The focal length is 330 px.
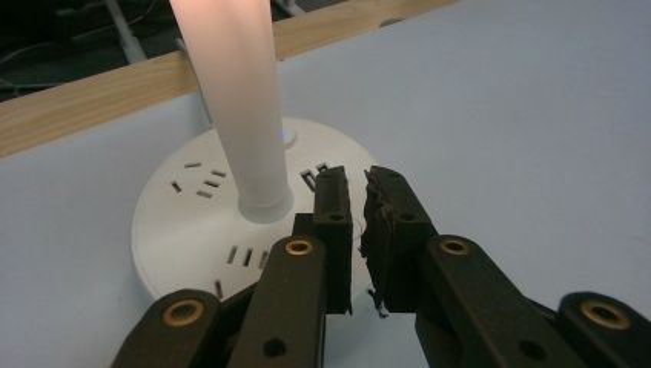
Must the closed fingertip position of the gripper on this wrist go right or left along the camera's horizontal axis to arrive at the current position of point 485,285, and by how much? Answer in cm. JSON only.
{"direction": "right", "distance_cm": 1.9}

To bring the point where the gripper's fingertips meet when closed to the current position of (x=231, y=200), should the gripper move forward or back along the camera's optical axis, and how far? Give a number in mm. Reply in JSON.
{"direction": "forward", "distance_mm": 35}

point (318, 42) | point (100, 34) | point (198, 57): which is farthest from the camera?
point (100, 34)

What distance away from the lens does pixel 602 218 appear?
18.3 cm

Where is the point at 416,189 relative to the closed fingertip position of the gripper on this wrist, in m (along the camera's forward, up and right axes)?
(0.079, 0.005, 0.043)

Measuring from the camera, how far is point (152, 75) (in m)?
0.289

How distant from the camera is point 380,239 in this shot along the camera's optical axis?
0.270 feet

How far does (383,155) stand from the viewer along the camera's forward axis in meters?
0.209

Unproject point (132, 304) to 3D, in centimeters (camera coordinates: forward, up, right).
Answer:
(14.9, -5.4, -8.7)

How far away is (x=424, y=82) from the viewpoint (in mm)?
256

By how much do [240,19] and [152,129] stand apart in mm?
172

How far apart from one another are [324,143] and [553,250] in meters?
0.130

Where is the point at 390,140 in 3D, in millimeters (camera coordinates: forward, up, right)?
(216, 29, 42)

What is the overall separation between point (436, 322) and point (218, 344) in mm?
43

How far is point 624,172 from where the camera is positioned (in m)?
0.204

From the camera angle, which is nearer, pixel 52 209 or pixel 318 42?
pixel 52 209

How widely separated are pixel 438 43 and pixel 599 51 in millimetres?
141

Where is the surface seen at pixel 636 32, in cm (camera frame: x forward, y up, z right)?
(31.1, 14.2, 29.1)

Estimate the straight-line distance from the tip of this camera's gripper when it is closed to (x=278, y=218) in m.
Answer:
0.042

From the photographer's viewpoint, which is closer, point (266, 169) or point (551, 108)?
point (266, 169)

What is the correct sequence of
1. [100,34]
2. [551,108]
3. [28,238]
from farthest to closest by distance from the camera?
1. [100,34]
2. [551,108]
3. [28,238]

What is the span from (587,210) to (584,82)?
0.443 ft

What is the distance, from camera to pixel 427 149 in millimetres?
212

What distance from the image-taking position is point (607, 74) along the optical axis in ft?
0.883

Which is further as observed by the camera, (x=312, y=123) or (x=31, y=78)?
(x=31, y=78)

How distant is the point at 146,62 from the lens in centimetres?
30.4

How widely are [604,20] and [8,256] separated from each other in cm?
49.9
